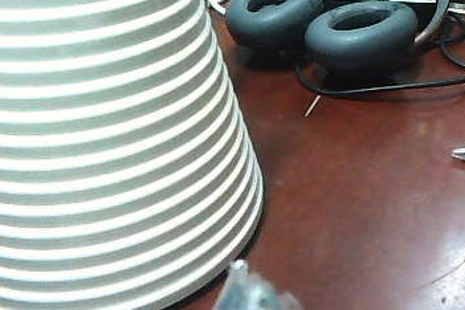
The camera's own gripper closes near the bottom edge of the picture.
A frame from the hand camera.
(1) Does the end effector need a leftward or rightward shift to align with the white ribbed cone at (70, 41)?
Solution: left
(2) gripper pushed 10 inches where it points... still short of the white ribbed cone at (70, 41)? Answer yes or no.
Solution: No.
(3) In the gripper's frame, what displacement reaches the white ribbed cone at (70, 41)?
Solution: Left: 3.3 inches, down: 1.0 inches, forward: 5.7 inches.
